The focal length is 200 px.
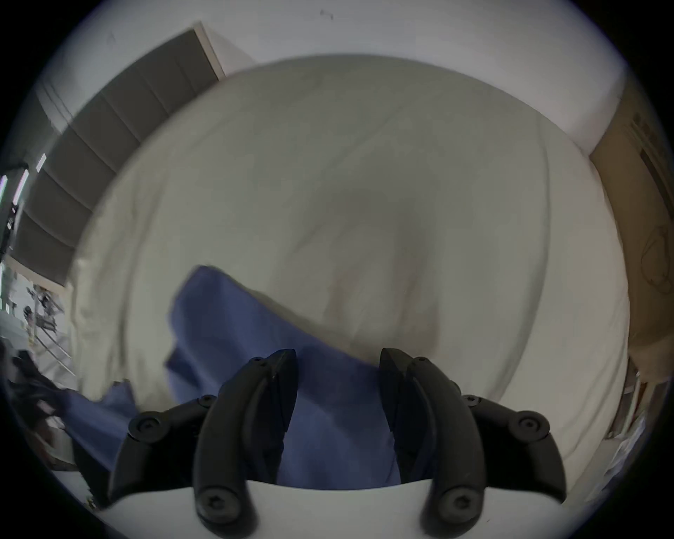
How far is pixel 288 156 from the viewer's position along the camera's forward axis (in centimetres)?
17.4

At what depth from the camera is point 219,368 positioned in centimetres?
12.6

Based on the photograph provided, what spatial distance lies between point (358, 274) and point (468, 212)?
0.342 ft

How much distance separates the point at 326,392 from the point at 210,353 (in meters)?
0.097

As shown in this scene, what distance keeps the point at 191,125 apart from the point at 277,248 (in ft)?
1.357

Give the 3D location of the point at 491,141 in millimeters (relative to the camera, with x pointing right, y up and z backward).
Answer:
(186, 153, -158)

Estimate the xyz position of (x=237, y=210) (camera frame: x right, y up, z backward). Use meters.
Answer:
(-0.089, 0.053, -0.159)

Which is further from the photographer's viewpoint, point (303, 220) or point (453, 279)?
point (303, 220)

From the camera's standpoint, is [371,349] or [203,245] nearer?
[371,349]

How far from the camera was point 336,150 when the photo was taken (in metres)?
0.169

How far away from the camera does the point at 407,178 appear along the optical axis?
148 mm

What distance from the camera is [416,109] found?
18.5 centimetres

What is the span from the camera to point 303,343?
4.65 inches

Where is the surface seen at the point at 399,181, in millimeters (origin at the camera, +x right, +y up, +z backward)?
(51, 72, -148)

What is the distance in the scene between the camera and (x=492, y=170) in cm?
14.4

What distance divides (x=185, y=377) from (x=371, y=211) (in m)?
0.210

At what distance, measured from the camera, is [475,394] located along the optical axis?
0.303 ft

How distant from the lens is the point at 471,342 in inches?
4.10

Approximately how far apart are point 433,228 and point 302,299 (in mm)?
105

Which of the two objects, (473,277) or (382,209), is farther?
(382,209)

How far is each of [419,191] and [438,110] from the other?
0.167m
